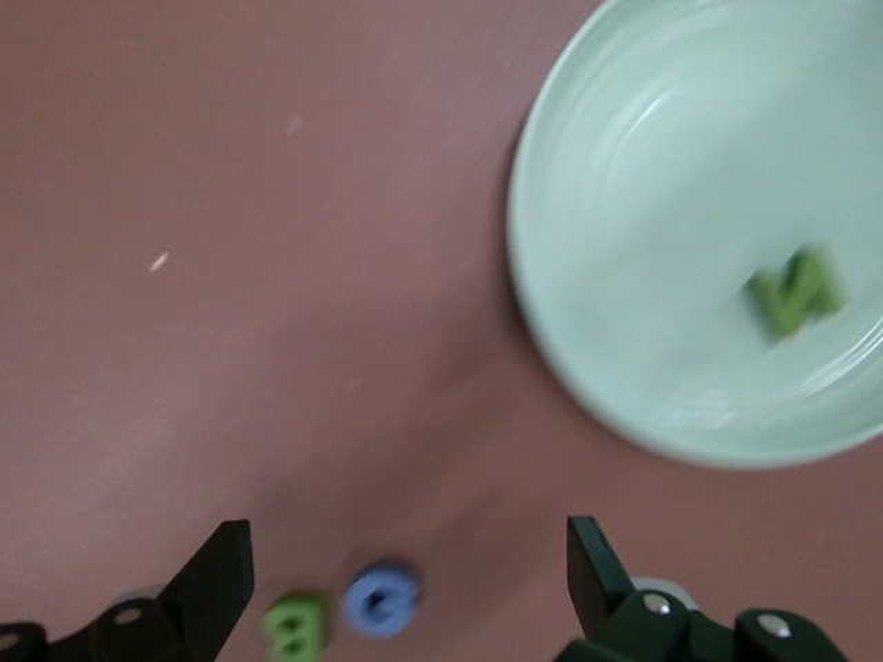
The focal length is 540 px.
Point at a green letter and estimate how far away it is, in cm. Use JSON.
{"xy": [796, 293], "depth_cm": 22.0}
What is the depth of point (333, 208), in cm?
22.2
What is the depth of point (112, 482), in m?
0.241
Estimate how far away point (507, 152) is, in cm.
21.9
